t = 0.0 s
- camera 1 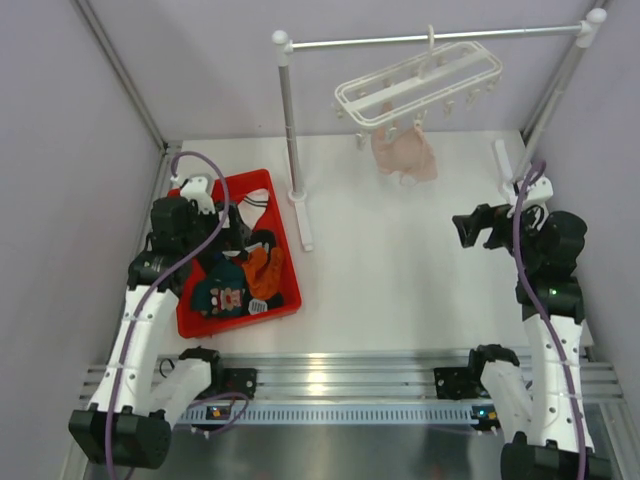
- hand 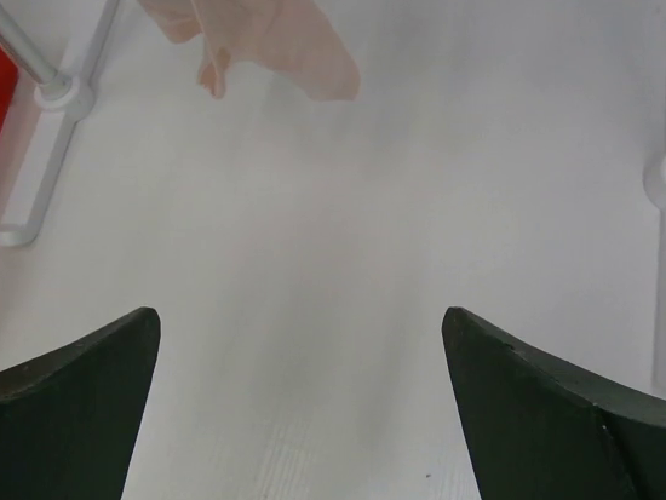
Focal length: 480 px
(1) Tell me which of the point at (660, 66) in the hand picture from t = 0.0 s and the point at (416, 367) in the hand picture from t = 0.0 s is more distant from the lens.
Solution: The point at (660, 66) in the hand picture from t = 0.0 s.
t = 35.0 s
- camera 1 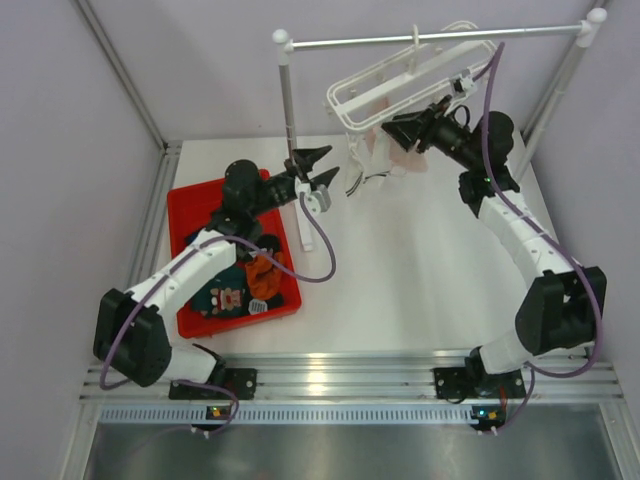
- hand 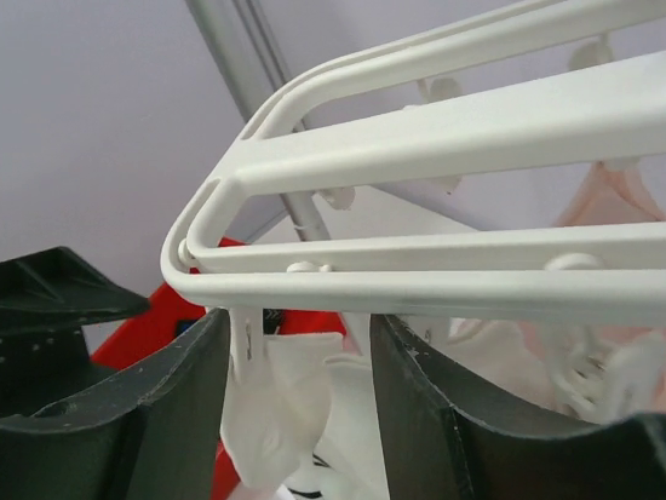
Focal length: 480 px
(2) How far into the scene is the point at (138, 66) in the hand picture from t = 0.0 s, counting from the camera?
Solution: 0.538 meters.
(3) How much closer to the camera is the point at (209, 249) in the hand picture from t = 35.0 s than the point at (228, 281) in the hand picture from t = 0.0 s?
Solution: 0.245 meters.
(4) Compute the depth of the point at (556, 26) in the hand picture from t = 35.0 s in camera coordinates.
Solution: 0.165 meters.
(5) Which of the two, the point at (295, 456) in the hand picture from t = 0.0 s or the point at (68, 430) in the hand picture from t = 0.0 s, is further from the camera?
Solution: The point at (295, 456) in the hand picture from t = 0.0 s.
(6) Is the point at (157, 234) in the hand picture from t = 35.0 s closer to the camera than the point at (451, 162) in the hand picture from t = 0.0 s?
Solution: No.
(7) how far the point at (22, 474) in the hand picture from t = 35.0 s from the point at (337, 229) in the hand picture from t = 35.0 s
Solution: 0.738 meters.
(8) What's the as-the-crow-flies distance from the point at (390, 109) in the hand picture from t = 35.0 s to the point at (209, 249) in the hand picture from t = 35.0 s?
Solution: 0.552 meters.
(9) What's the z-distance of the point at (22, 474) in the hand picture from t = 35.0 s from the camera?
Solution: 0.043 meters.
